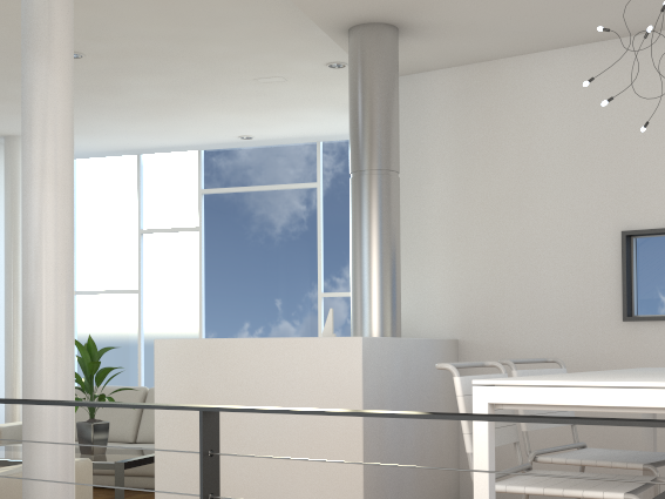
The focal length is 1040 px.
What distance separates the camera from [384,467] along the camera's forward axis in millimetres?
3610

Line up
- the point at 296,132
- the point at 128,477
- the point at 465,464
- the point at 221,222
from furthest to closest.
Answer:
the point at 221,222, the point at 296,132, the point at 128,477, the point at 465,464

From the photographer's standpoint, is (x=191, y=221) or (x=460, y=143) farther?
(x=191, y=221)

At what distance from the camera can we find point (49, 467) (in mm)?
2888

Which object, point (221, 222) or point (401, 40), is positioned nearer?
point (401, 40)

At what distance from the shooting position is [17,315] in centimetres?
767

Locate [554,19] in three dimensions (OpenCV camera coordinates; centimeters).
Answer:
(94, -98, 454)

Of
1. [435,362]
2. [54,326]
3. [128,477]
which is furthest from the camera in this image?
[128,477]

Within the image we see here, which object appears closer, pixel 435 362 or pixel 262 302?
pixel 435 362

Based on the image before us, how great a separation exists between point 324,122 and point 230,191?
1.24m

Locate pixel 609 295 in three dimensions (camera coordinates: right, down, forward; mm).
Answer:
(1258, 210, 4758)

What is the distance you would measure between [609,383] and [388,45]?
2568 mm

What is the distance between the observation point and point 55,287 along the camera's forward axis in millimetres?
2943

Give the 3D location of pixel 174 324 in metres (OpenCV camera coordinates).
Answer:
(-1.29, 0.61, 8.43)

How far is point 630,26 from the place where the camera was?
4660 mm

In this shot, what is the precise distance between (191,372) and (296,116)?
3.98 meters

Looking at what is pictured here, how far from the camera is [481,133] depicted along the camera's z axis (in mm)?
5168

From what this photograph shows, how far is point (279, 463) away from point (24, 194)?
1205mm

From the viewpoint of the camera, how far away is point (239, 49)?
565 centimetres

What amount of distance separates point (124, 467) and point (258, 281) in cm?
355

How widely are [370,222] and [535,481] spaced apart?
191 cm

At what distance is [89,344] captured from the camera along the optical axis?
514 cm

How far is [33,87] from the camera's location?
2989 millimetres
